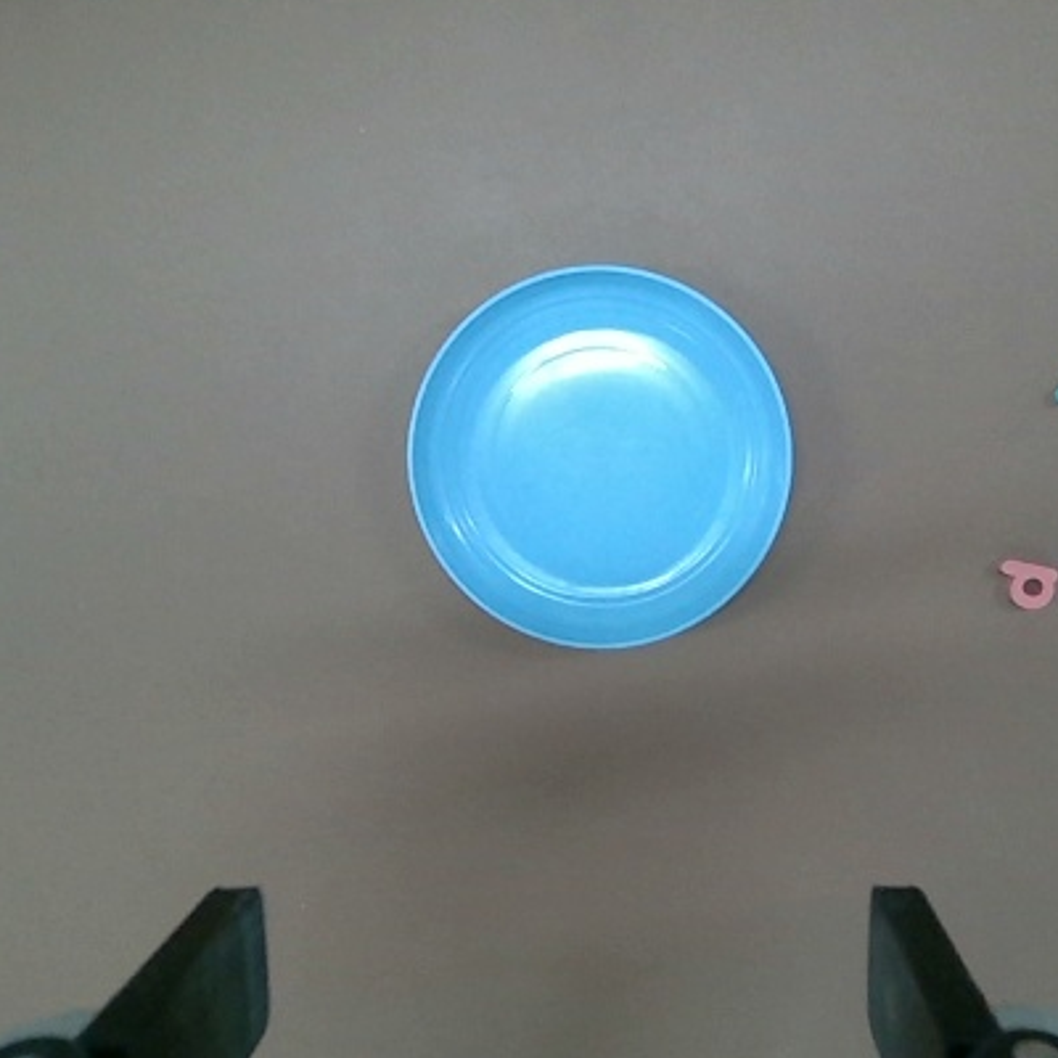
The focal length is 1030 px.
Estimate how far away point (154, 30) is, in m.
0.51
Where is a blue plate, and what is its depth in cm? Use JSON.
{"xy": [601, 429], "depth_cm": 54.4}
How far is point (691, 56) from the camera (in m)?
0.52
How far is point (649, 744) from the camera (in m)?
0.57
